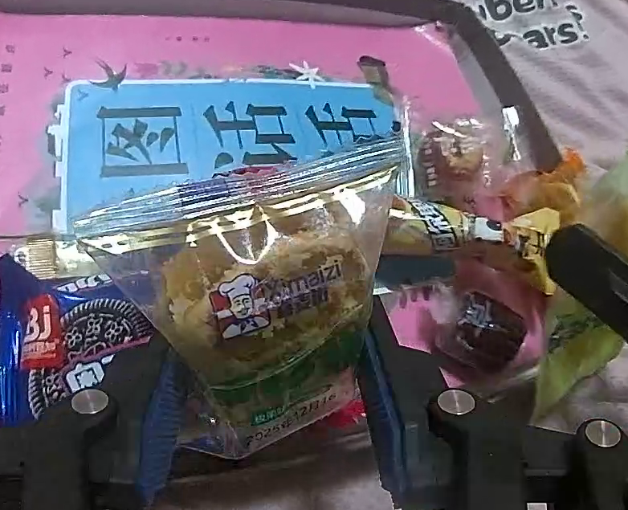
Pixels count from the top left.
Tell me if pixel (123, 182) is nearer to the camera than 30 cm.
yes
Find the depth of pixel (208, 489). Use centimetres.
15.3 cm
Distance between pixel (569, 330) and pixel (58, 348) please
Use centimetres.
16.3 cm
